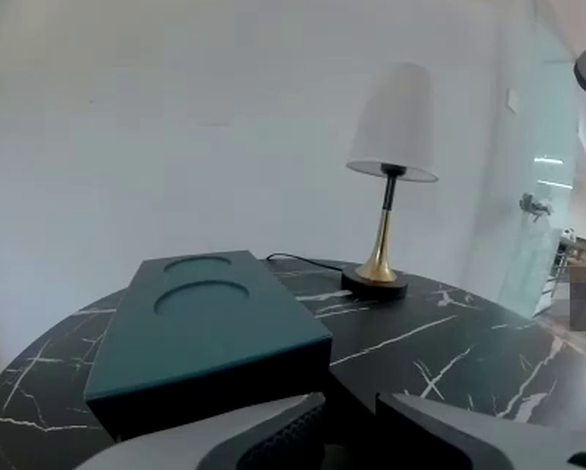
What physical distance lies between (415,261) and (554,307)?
283.0 centimetres

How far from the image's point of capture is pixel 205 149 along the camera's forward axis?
499 millimetres

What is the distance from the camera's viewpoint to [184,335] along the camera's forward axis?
142mm

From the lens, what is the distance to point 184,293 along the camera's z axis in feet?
0.666

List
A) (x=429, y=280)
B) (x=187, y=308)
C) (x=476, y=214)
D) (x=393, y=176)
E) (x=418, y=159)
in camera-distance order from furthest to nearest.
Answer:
(x=476, y=214) → (x=429, y=280) → (x=393, y=176) → (x=418, y=159) → (x=187, y=308)

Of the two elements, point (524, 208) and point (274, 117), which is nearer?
point (274, 117)

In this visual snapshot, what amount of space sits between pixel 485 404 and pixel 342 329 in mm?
181

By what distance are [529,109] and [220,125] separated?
1.290 meters

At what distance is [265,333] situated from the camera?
5.63 inches

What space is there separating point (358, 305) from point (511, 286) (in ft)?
3.873

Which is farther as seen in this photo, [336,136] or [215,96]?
[336,136]

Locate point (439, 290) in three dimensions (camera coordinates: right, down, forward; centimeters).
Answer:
(30.3, 11.0, 38.5)

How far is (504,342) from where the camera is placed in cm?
19.2

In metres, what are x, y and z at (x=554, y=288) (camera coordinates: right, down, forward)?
(3.119, 0.480, 1.465)

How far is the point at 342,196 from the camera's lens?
0.583 m

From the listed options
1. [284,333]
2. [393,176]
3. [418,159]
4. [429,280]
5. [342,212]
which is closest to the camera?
[284,333]

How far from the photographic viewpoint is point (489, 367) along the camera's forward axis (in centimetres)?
15.3

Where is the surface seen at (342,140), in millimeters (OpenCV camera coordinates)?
(115, -243, 553)

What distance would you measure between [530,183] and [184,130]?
1433mm

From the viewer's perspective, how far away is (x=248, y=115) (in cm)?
50.1

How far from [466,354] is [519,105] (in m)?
1.177

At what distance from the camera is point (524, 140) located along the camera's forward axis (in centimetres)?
67.5
